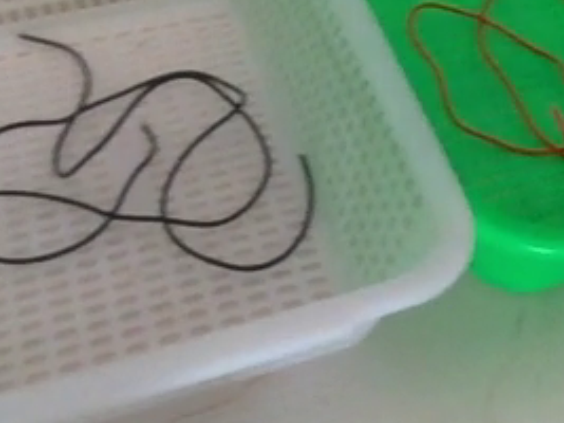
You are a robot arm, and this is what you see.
Distance, point x=434, y=149 to point x=212, y=41?
(a) 12.8 cm
(b) 23.4 cm
(c) 7.1 cm
(d) 3.9 cm
(b)
How distant is point x=115, y=127 from point x=393, y=269?
(a) 10.7 cm
(b) 20.1 cm
(c) 37.9 cm
(d) 71.6 cm
(b)
Nearer to camera: point x=89, y=155, or point x=212, y=41?
(a) point x=212, y=41
(b) point x=89, y=155
(b)
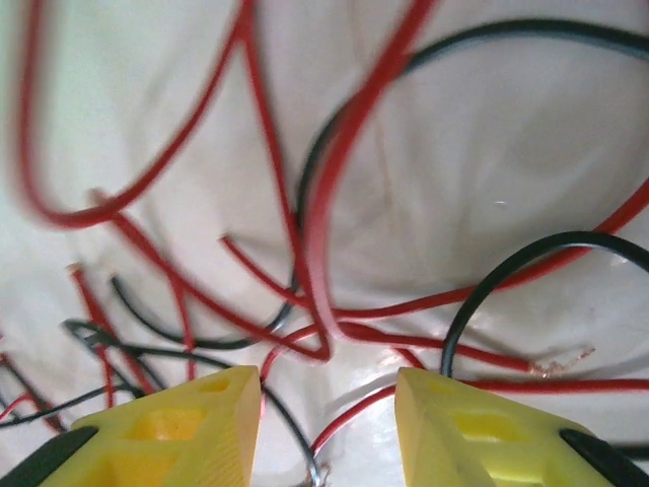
Distance, point x=487, y=70 to point x=395, y=472?
(a) 60.6 cm
(b) 6.2 cm
(c) 13.3 cm
(d) 28.4 cm
(c)
How distant is point x=543, y=123 from point x=28, y=435?
(a) 36.6 cm
(b) 18.5 cm
(a)
Nearer to camera: point x=395, y=472, or point x=427, y=74?
(a) point x=395, y=472
(b) point x=427, y=74
(b)
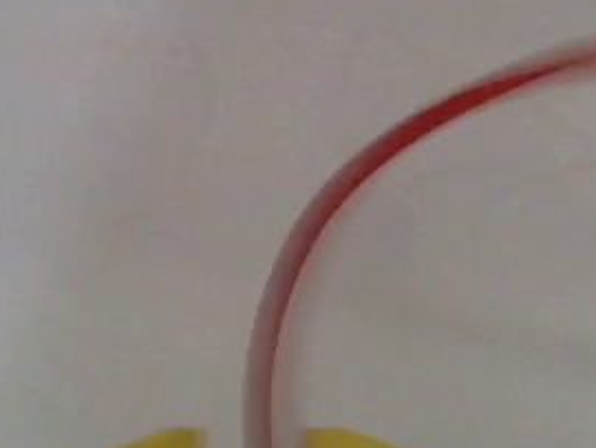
Distance, point x=248, y=188 to point x=416, y=336?
(a) 2.8 cm
(b) 4.6 cm
(b)
How distant is point x=232, y=241 from point x=115, y=387?
(a) 18.6 cm
(b) 8.6 cm
(c) 3.9 cm
(d) 1.8 cm
(c)
